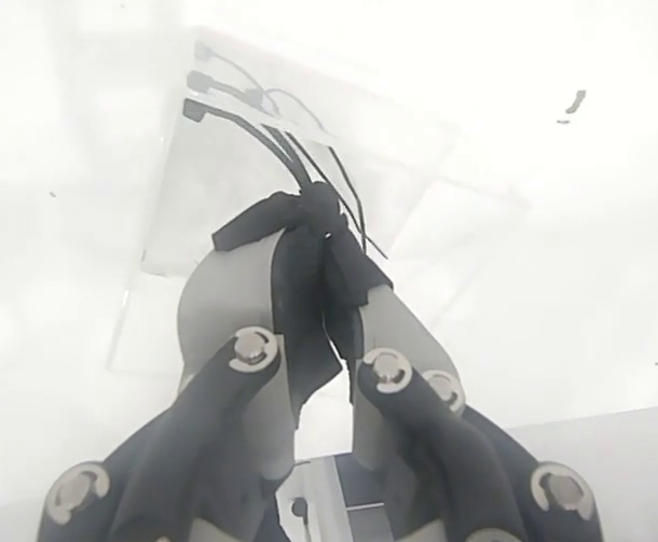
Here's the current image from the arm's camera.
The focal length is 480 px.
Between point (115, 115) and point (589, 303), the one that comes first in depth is point (115, 115).
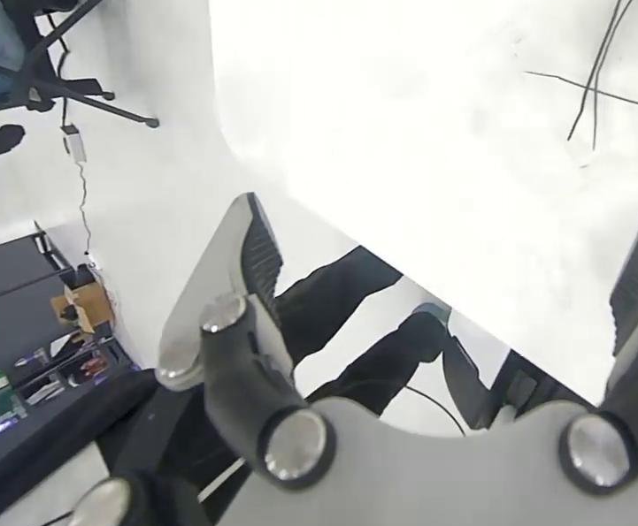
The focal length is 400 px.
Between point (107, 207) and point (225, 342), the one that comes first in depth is point (225, 342).
